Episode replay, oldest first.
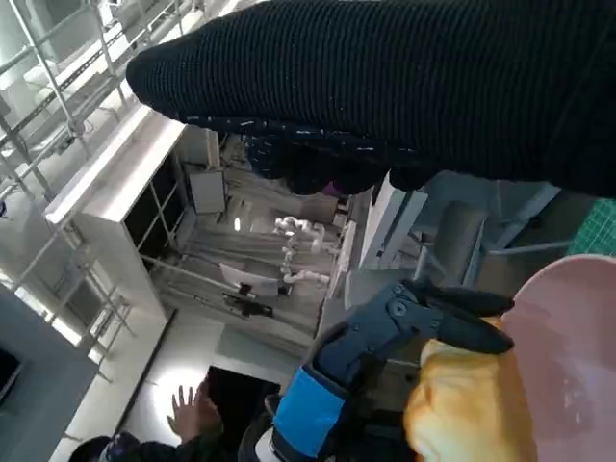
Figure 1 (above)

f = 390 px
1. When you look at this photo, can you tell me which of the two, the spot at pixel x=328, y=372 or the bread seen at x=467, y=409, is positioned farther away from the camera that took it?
The spot at pixel x=328, y=372
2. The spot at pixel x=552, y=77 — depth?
7.9 cm
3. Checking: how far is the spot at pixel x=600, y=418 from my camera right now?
27.0 cm
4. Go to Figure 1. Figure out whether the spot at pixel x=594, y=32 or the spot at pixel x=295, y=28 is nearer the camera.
The spot at pixel x=594, y=32
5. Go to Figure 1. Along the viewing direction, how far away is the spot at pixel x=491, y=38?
8.3 cm
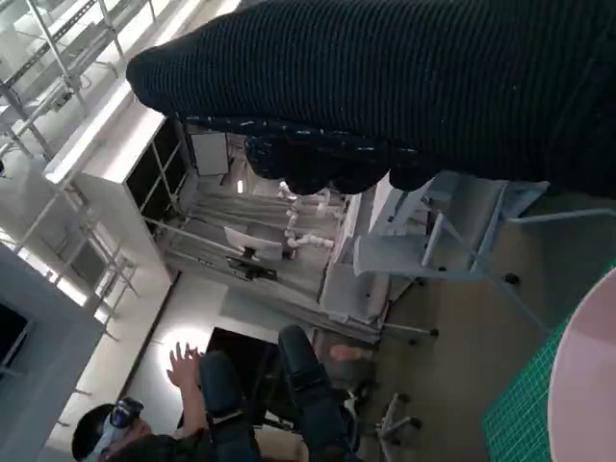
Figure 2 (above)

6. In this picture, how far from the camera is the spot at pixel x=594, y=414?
27.4 cm
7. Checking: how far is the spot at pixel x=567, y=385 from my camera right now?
28.2 cm
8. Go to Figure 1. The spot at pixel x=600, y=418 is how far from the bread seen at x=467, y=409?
18.4 cm
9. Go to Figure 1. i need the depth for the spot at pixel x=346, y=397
19.2 cm
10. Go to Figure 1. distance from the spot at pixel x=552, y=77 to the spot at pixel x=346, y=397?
16.4 cm
